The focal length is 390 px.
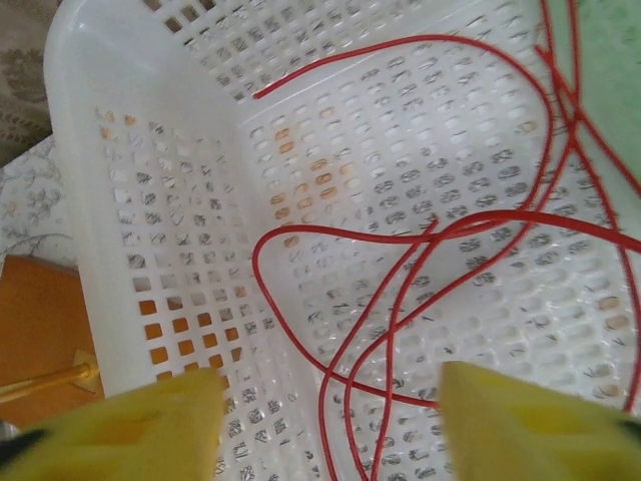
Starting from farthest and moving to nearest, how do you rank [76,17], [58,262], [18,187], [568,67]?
[18,187], [58,262], [568,67], [76,17]

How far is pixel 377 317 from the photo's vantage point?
0.22 metres

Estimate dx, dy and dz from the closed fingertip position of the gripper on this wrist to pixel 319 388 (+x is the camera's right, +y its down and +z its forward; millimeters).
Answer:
(-4, 50, 130)

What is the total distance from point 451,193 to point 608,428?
164 millimetres

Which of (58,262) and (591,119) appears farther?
(58,262)

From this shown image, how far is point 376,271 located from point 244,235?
81 mm

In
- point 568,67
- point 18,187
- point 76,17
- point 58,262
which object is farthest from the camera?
point 18,187

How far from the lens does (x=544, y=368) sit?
19.0 centimetres

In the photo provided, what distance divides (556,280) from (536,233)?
2.4 cm

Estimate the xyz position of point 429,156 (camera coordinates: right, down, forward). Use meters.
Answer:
(0.058, -0.047, 0.215)

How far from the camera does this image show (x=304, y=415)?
0.717ft

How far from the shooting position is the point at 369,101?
229 mm

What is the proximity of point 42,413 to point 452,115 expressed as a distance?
340 mm

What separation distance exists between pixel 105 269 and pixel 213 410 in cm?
9.8

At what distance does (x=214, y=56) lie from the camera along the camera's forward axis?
0.709 ft

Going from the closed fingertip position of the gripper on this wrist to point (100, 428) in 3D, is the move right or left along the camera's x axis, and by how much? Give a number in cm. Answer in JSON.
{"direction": "left", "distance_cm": 4.2}

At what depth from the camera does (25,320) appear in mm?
287

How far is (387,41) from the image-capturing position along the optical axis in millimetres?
224

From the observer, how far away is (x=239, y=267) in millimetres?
224

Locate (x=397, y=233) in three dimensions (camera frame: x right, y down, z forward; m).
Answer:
(0.041, -0.004, 0.220)

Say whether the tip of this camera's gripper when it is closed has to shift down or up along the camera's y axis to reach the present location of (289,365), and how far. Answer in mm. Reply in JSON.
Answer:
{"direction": "down", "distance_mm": 37}

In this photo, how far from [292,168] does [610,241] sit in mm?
170

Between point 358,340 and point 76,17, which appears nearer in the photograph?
point 76,17

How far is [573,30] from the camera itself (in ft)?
0.61

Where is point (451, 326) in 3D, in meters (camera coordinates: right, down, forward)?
(0.067, 0.045, 0.206)

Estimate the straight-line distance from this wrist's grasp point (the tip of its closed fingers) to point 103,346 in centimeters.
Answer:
10.6
